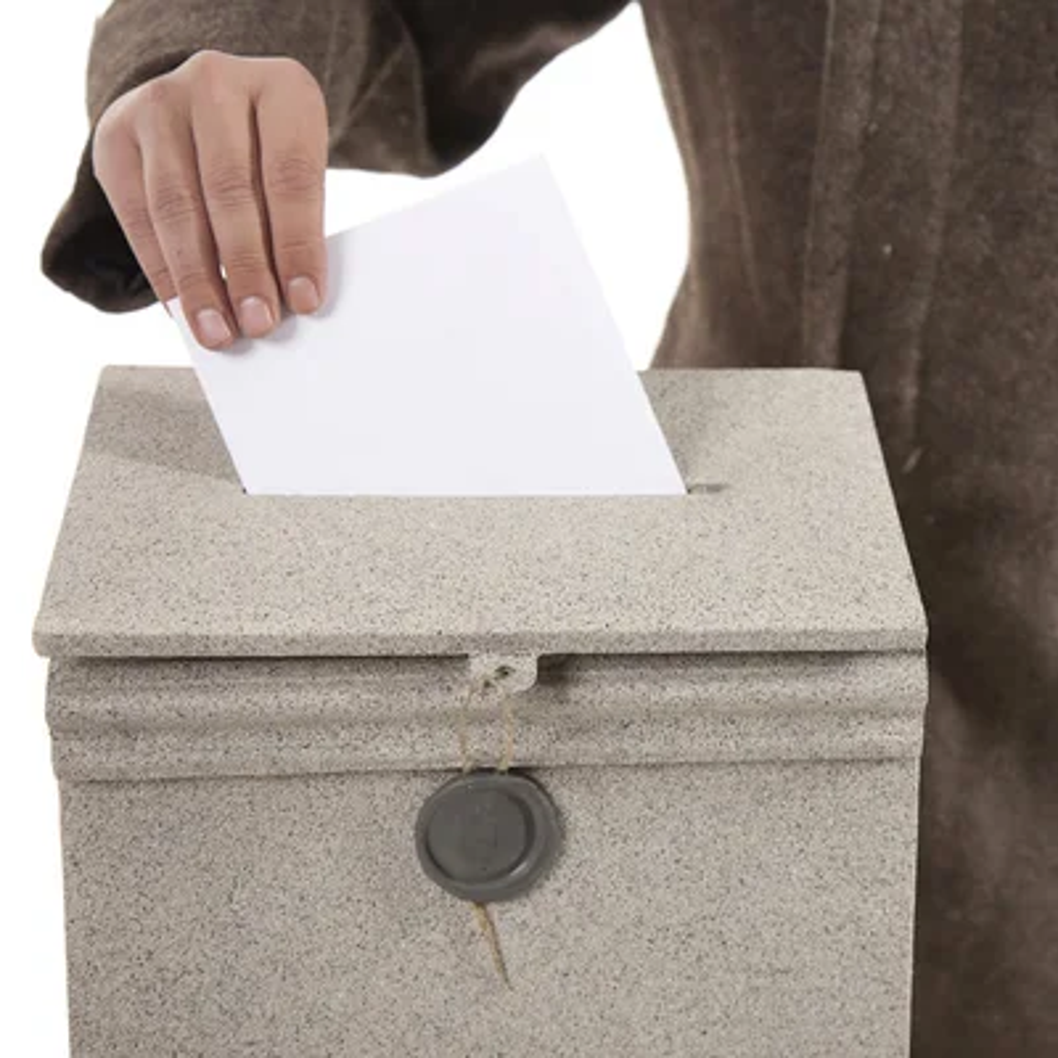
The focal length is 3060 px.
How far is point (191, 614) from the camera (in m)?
1.029
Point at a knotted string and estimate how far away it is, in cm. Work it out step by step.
Location: (503, 765)
Edges: (488, 673), (503, 985)
Size in pixels = sqrt((503 - 488)^2 + (985 - 673)^2) = 312 px
True size ≈ 10.6 cm
Depth = focal length * true size / size in pixels = 3060 * 10.6 / 312 = 104.0 cm
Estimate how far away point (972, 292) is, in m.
1.394
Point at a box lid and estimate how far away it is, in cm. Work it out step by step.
Location: (488, 559)
Edges: (59, 551), (900, 535)
Size in pixels = sqrt((900 - 59)^2 + (551 - 535)^2) = 841 px
True size ≈ 29.7 cm
Depth = focal length * true size / size in pixels = 3060 * 29.7 / 841 = 108.1 cm
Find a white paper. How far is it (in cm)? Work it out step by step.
Location: (448, 366)
Edges: (204, 392), (622, 350)
Size in pixels = sqrt((622 - 204)^2 + (392 - 350)^2) = 420 px
True size ≈ 15.4 cm
Depth = focal length * true size / size in pixels = 3060 * 15.4 / 420 = 112.2 cm
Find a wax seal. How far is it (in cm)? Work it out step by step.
Location: (488, 837)
Edges: (419, 850), (559, 821)
Size in pixels = sqrt((559 - 419)^2 + (850 - 821)^2) = 143 px
True size ≈ 5.0 cm
Depth = focal length * true size / size in pixels = 3060 * 5.0 / 143 = 107.0 cm
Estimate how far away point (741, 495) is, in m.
1.146
